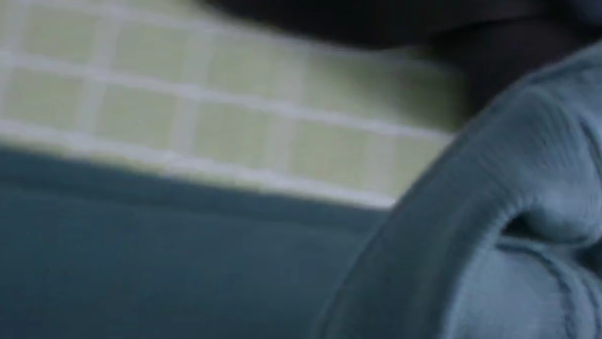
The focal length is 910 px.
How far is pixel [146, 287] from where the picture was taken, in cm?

Approximately 40.1 cm.

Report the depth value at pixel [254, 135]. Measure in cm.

Around 44.7 cm.

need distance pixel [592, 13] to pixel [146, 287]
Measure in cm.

21.7 cm or so.

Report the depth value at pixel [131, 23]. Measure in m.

About 0.484 m from the camera.

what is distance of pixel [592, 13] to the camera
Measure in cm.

It's about 35.8 cm away.

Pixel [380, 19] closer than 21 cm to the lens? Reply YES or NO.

NO

